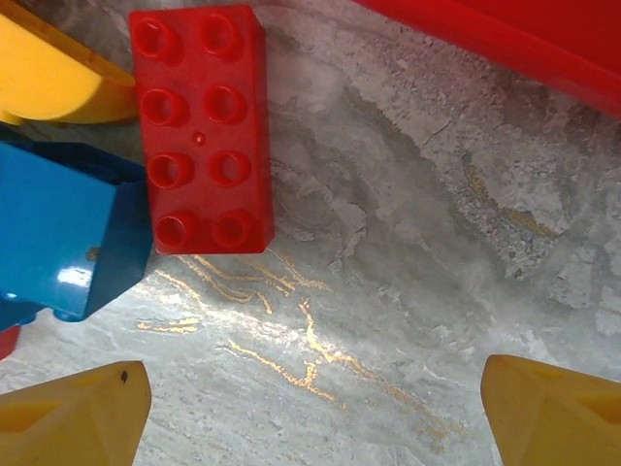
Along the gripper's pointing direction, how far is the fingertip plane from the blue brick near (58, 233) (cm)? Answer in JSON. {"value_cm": 1.6}
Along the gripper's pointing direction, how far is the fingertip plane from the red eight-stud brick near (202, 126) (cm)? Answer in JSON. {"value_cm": 3.2}
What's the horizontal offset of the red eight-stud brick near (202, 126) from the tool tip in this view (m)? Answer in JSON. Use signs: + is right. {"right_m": -0.030}
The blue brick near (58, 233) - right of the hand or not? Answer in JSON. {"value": false}
